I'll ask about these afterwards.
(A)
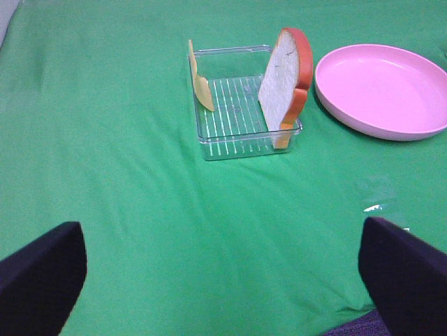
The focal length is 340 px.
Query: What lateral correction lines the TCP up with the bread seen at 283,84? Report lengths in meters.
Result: I'd say 0.083 m right.
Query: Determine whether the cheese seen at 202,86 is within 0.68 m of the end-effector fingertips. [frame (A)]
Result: yes
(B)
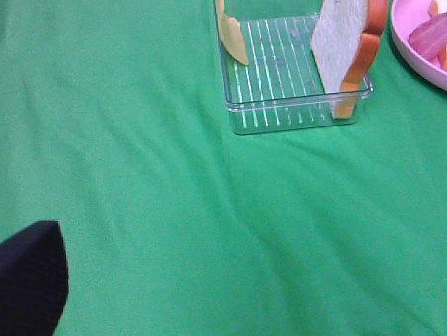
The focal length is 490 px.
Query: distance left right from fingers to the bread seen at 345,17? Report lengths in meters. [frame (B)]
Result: My estimate is 0.083 m right.
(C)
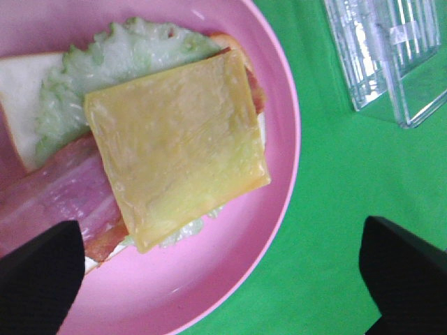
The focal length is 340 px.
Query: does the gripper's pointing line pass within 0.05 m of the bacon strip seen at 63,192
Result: no
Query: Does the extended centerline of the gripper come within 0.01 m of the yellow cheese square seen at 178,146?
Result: no
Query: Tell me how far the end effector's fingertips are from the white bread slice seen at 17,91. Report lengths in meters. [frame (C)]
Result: Looks like 0.124 m.
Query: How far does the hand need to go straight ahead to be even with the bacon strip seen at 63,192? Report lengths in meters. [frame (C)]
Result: 0.055 m more.
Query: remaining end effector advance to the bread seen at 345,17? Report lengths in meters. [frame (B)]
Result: The bread seen at 345,17 is 0.344 m ahead.
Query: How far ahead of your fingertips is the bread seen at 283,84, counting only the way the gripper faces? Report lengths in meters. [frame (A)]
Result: 0.338 m or so.
